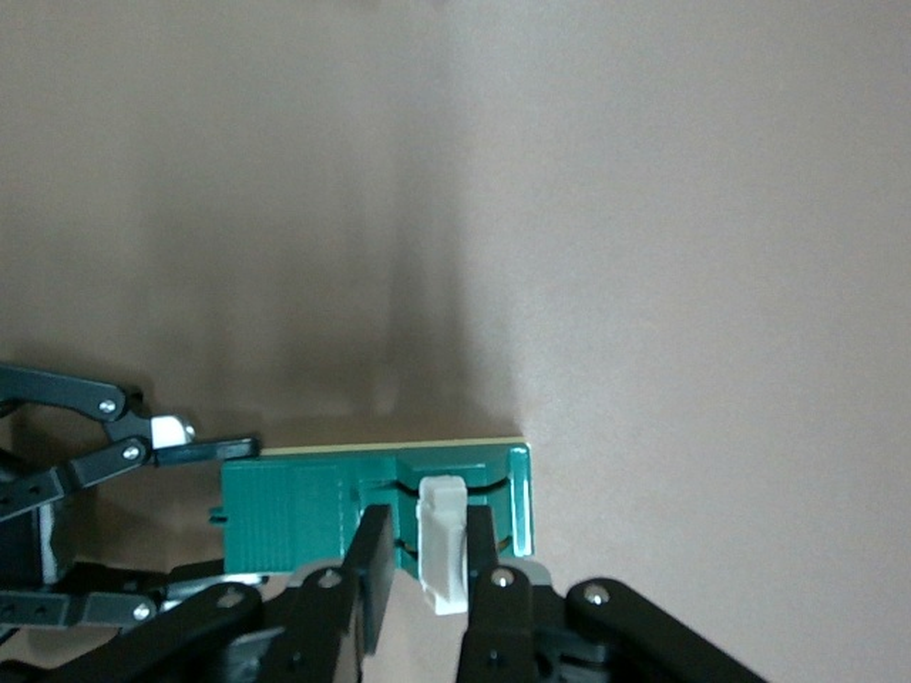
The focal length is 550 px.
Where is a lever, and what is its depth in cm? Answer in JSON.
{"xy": [443, 549], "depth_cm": 14.2}
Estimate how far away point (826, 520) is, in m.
0.24
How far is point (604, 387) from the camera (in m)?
0.24
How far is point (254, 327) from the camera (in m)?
0.24
